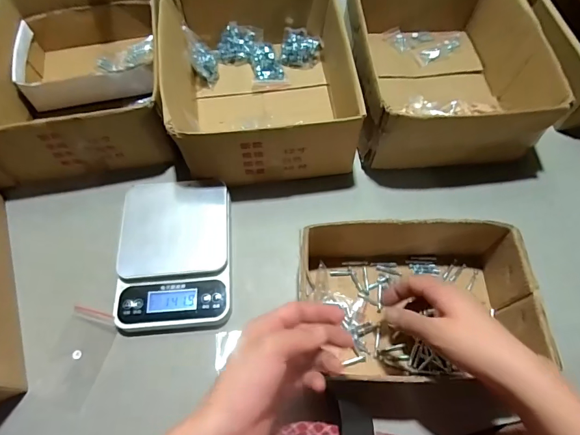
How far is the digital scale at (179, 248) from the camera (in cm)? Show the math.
Edge pixels: (171, 182), (171, 330)
Actual size: about 19.7 cm
Size in pixels = 330 - 182 = 148 px
Focal length: about 380 px
Depth = focal length * actual size / size in pixels = 380 * 19.7 / 148 = 50.6 cm
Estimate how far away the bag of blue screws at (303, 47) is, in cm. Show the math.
Edge pixels: (280, 47), (322, 47)
Actual size: about 7.4 cm
Size in pixels = 322 - 280 = 42 px
Depth = focal length * actual size / size in pixels = 380 * 7.4 / 42 = 67.0 cm
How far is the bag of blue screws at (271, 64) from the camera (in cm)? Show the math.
Edge pixels: (264, 41), (264, 90)
Actual size: about 8.7 cm
Size in pixels = 90 - 41 = 49 px
Depth = focal length * actual size / size in pixels = 380 * 8.7 / 49 = 67.5 cm
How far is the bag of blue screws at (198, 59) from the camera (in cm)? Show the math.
Edge pixels: (183, 24), (210, 87)
Actual size: about 11.6 cm
Size in pixels = sqrt((210 - 183)^2 + (87 - 24)^2) = 69 px
Depth = focal length * actual size / size in pixels = 380 * 11.6 / 69 = 63.9 cm
